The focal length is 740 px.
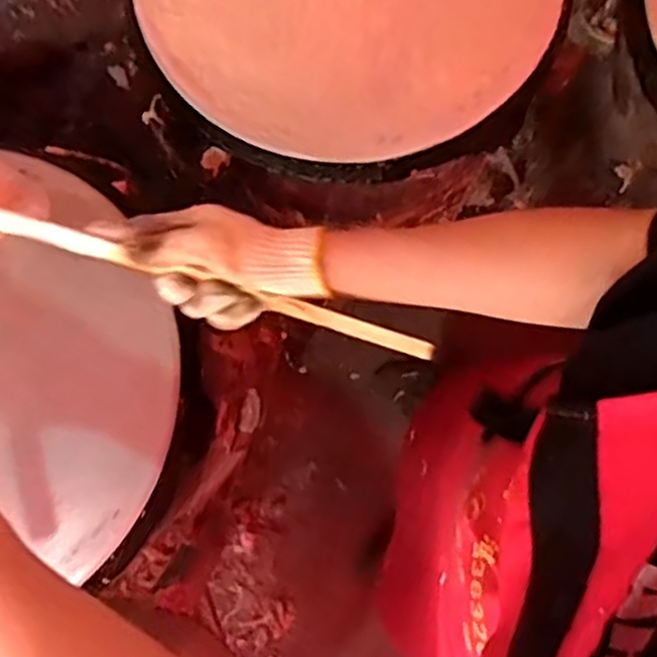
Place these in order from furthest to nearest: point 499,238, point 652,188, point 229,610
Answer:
point 229,610, point 652,188, point 499,238

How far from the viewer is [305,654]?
1.392 metres

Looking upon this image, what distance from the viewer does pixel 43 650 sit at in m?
0.368

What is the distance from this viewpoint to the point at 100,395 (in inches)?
22.72

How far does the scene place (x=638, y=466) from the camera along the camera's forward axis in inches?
12.48

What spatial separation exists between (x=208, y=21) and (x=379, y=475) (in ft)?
3.432

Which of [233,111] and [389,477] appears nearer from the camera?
[233,111]

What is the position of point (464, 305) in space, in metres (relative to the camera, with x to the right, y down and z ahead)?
(0.090, -0.017, 0.493)

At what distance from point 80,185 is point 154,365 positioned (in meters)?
0.163

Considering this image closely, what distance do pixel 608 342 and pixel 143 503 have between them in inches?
14.36

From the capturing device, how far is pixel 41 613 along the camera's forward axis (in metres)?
0.381

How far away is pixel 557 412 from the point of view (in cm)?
37.2

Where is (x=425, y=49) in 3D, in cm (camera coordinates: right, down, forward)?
(8.2, -23.7, 60.4)

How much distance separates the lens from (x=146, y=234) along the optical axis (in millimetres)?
521

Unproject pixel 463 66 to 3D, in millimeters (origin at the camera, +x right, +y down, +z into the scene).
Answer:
(114, -223, 605)

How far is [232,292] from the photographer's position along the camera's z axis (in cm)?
52.0

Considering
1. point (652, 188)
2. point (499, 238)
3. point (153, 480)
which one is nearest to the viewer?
point (499, 238)

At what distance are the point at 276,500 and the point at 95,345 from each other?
89.4 cm

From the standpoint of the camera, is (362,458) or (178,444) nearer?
(178,444)

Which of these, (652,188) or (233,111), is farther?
(652,188)

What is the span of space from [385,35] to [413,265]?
0.768ft

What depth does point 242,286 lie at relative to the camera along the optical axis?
51.4 centimetres

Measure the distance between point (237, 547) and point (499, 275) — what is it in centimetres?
104.5
